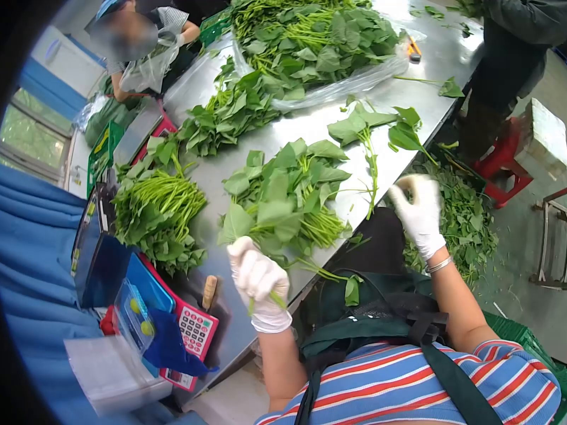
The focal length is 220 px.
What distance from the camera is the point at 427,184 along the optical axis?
311 millimetres

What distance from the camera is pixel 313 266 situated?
42.5cm

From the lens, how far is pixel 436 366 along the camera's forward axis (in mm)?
146

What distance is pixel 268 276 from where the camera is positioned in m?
0.26

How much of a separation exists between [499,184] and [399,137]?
1191 mm

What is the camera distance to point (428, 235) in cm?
29.1

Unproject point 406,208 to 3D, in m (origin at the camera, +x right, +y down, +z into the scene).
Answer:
(0.197, -0.007, 0.310)

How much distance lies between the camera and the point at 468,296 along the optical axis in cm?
24.7

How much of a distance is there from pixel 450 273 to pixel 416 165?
2.733 ft

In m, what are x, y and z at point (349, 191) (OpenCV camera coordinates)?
(0.137, -0.045, 0.438)

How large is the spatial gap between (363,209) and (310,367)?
0.31 m

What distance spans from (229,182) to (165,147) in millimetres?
298

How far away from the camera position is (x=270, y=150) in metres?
0.55

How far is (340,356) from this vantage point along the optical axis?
0.819 ft

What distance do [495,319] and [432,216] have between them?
3.270ft

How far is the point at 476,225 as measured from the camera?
728mm

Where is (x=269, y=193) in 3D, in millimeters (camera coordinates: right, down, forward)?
(-23, -32, 373)

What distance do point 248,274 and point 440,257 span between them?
11.70 inches
